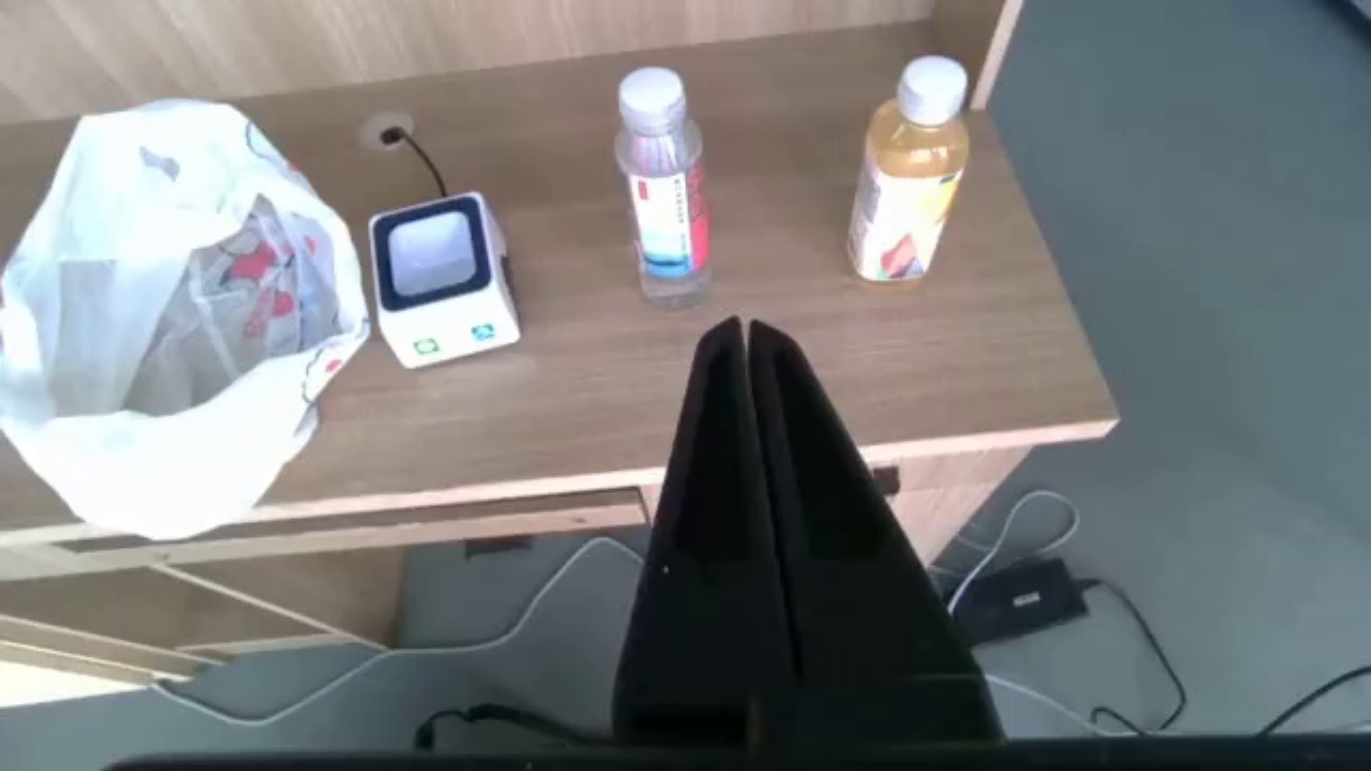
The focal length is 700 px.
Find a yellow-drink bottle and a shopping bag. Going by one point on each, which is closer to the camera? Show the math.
Yellow-drink bottle: at (905, 176), depth ≈ 46.2 cm
Shopping bag: at (161, 300), depth ≈ 58.5 cm
Comparison: 46.2 < 58.5
Closer: yellow-drink bottle
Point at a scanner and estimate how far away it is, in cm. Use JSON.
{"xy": [444, 279], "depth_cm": 51.7}
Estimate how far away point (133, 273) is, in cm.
57.5
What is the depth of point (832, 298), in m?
0.569
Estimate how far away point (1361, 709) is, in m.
1.051
